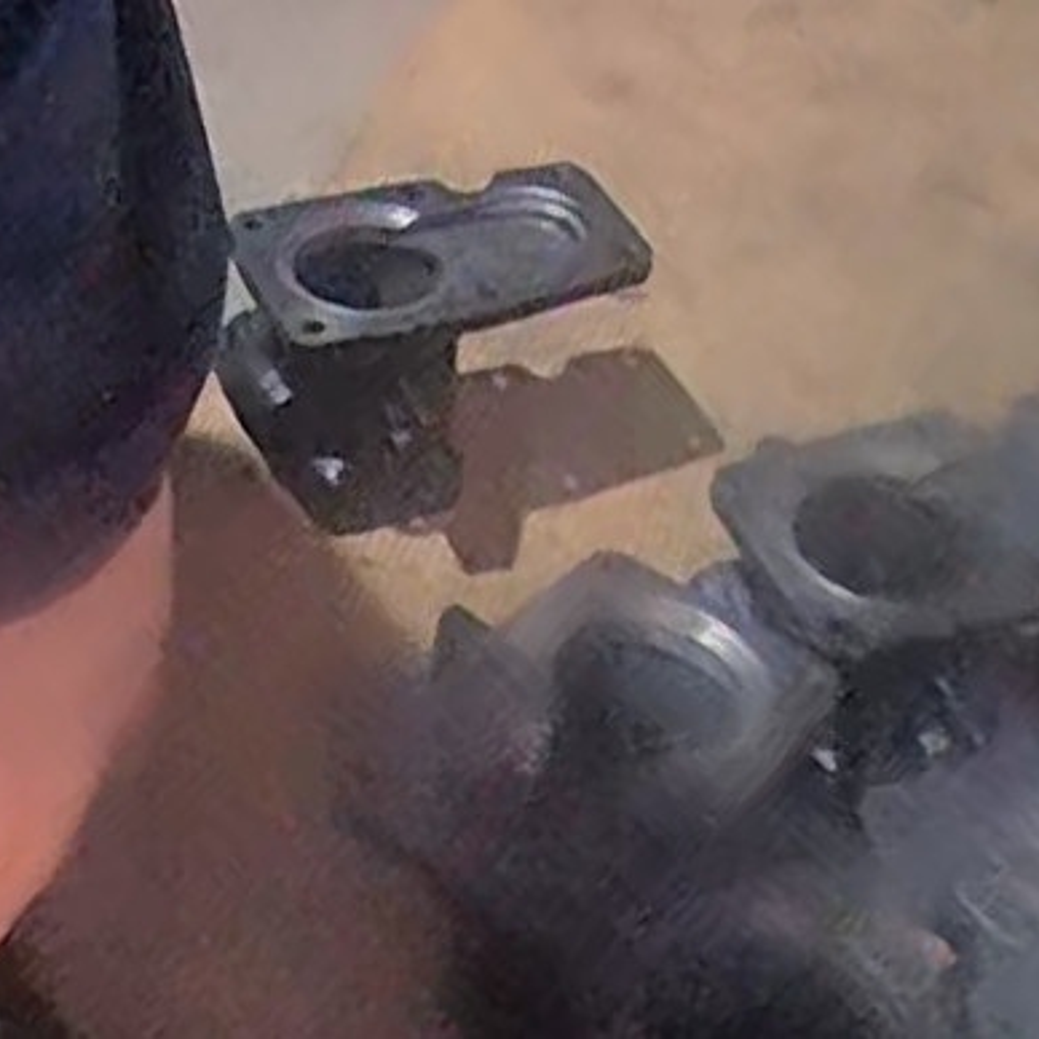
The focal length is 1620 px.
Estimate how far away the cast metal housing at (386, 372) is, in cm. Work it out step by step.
Opposite edges: (231, 259), (653, 259)
Actual size ≈ 21.1 cm
Size in the image = 653 - 231 = 422 px
Distance from the camera = focal length · actual size / size in the image = 1620 · 21.1 / 422 = 81.0 cm
